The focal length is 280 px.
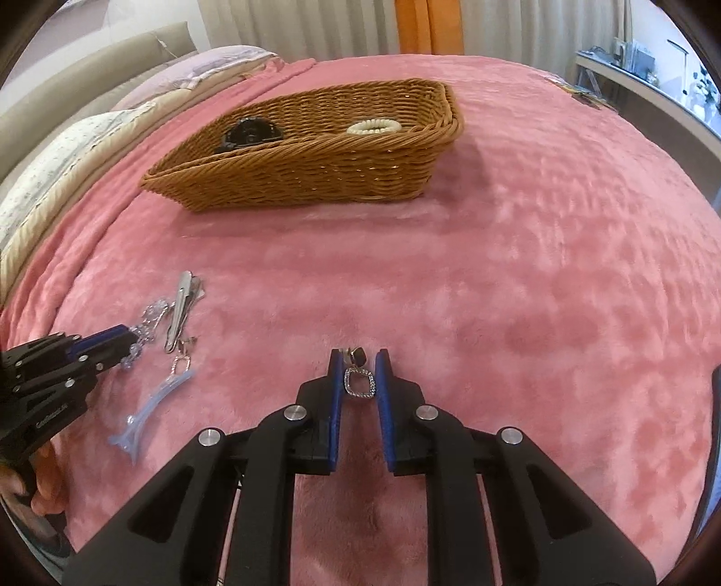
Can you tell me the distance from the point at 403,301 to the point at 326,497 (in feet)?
0.32

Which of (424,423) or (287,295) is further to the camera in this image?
(287,295)

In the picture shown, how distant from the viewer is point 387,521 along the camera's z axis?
0.08 meters

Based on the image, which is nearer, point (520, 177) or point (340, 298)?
point (340, 298)

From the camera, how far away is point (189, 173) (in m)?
0.16

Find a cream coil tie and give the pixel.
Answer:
[374, 127]

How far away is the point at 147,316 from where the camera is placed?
6.37 inches

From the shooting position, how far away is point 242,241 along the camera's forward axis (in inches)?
7.48

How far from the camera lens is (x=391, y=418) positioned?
0.07 m

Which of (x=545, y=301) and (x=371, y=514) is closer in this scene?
(x=371, y=514)

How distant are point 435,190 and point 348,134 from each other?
0.08 meters

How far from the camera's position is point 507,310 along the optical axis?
126mm

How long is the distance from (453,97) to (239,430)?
26.1 centimetres

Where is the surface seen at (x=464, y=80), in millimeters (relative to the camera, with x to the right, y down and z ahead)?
(236, -479, 455)

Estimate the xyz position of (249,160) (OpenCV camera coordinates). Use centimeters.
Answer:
(-6.9, -8.4, 15.1)

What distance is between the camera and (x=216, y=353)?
13.5cm

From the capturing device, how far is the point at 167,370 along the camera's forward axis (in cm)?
13.2

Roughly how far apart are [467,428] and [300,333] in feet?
0.31
